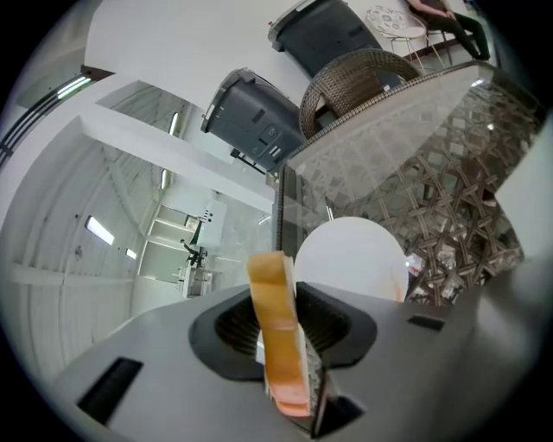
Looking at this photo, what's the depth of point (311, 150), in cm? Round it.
30
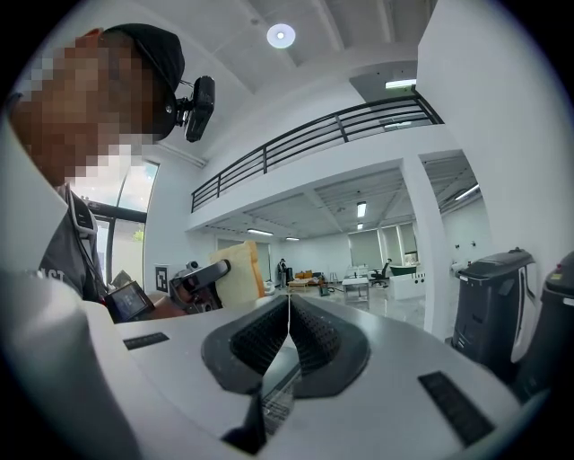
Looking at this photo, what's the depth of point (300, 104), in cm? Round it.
242
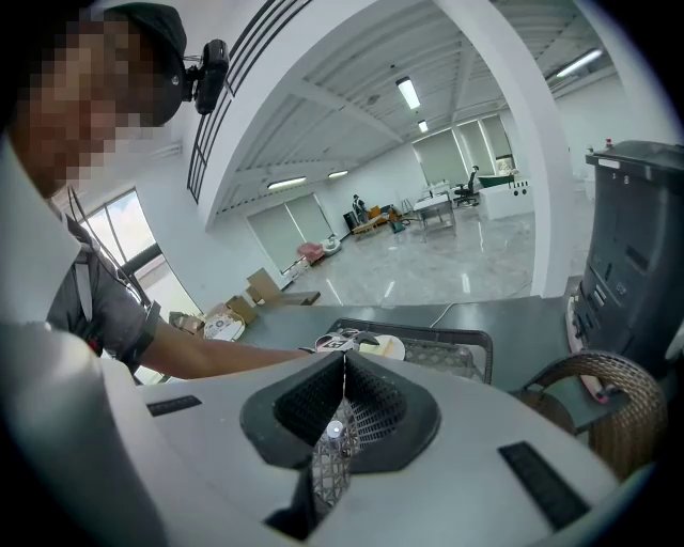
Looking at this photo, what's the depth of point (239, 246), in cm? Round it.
399
